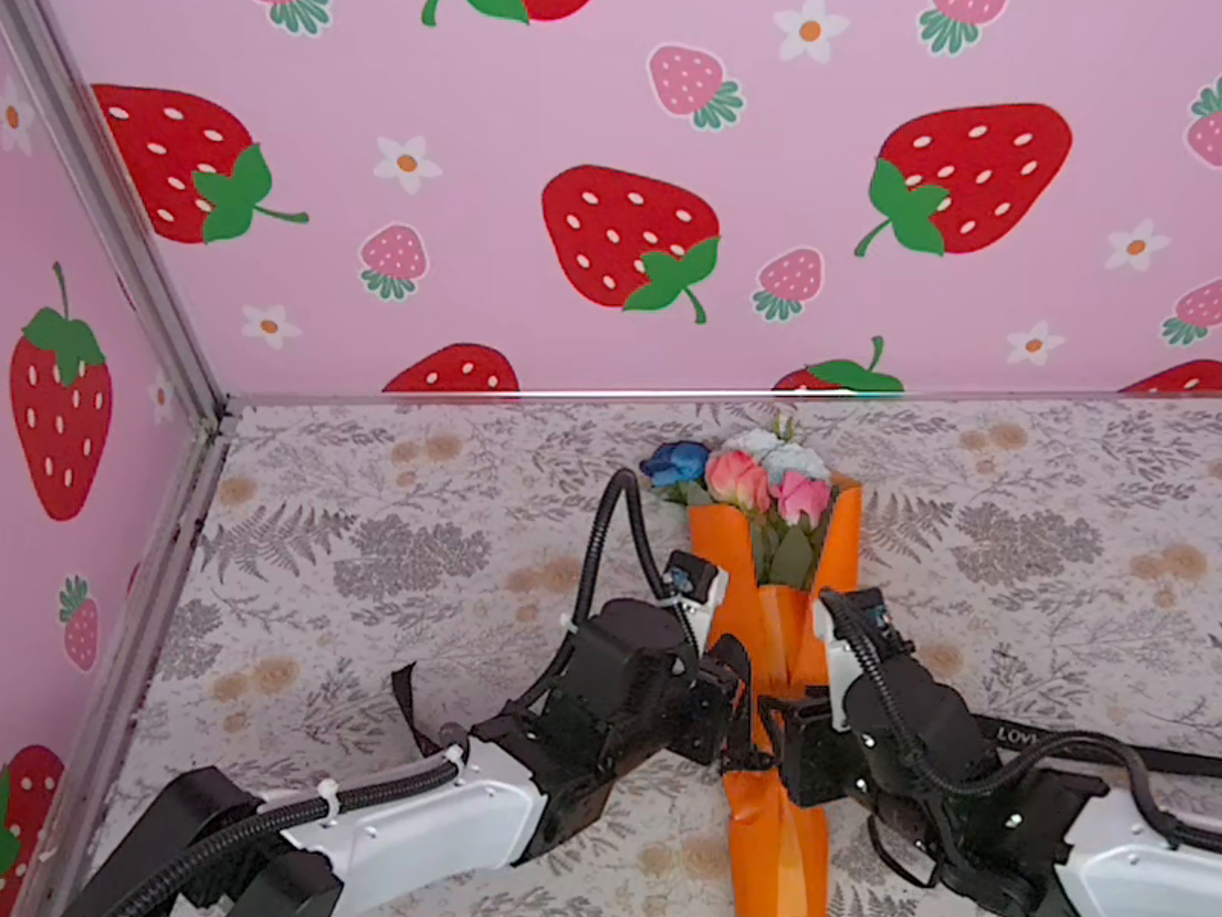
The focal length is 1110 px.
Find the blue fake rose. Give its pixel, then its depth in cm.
(682, 459), 111.9 cm
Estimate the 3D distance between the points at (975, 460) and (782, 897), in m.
0.552
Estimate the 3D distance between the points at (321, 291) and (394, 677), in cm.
43.0
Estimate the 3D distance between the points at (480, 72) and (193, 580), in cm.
55.8
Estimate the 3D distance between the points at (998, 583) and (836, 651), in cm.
37.7
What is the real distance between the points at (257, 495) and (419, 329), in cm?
24.3
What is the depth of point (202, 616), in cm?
106.7
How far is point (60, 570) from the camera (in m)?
1.006
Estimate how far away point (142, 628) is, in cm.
110.6
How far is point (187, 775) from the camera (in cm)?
49.3
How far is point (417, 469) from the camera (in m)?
1.180
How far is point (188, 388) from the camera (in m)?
1.233
